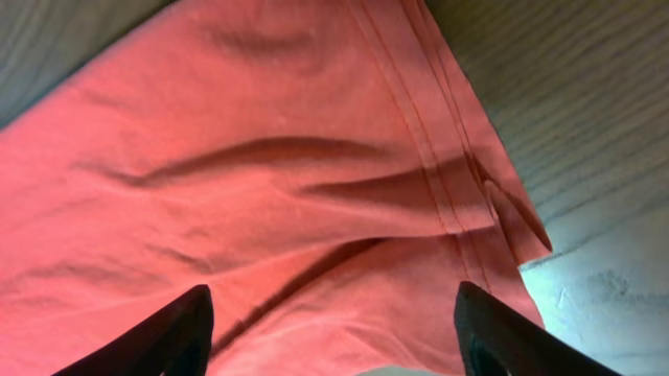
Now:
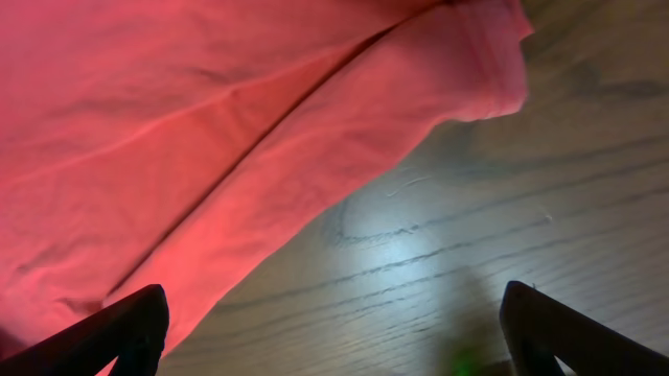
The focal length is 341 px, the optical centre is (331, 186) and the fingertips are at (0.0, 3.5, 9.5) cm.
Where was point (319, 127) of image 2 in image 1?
[316, 322]
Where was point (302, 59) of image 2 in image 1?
[289, 251]
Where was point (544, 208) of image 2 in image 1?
out of view
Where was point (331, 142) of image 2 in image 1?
[331, 332]
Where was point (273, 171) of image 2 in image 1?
[270, 351]
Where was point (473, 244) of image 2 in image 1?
out of view
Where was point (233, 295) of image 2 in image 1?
out of view
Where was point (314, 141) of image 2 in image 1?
[312, 330]
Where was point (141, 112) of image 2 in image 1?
[124, 284]
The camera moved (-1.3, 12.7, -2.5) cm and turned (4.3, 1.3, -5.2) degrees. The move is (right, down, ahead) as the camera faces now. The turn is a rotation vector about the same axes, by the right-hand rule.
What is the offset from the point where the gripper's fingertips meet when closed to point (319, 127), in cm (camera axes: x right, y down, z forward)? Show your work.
Same point in image 1: (316, 322)
Lens distortion: small
Corrected for the turn = (316, 322) rotated by (-4.3, -1.3, 5.2) degrees = (294, 350)
Disparity in y = 350 - 127 = 223 px
Pixels from centre = 350 - 186 = 164 px
Depth = (focal length × move down - pixels from centre × move ahead) / disparity = (341 × 12.7 - 164 × (-2.5)) / 223 = (4330.7 - (-410)) / 223 = 4740.7 / 223 = 21.3 cm
Right of the camera = (x - centre x) × depth / focal length = (319 - 331) × 21.3 / 341 = -0.7 cm
Down from the camera = (y - centre y) × depth / focal length = (127 - 186) × 21.3 / 341 = -3.7 cm
Offset = (right, down, depth) - fingertips = (-0.7, -3.7, 21.3) - (0.0, 3.5, 9.5) = (-0.7, -7.2, 11.8) cm
Between the fingers? no
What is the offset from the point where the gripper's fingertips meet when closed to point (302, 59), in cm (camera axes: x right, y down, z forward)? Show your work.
Same point in image 1: (289, 251)
Lens distortion: small
Corrected for the turn = (289, 251) rotated by (-4.3, -1.3, 5.2) degrees = (273, 274)
Disparity in y = 274 - 59 = 215 px
Pixels from centre = 274 - 186 = 88 px
Depth = (focal length × move down - pixels from centre × move ahead) / disparity = (341 × 12.7 - 88 × (-2.5)) / 215 = (4330.7 - (-220)) / 215 = 4550.7 / 215 = 21.2 cm
Right of the camera = (x - centre x) × depth / focal length = (302 - 331) × 21.2 / 341 = -1.8 cm
Down from the camera = (y - centre y) × depth / focal length = (59 - 186) × 21.2 / 341 = -7.9 cm
Offset = (right, down, depth) - fingertips = (-1.8, -7.9, 21.2) - (0.0, 3.5, 9.5) = (-1.8, -11.4, 11.7) cm
Between the fingers? no
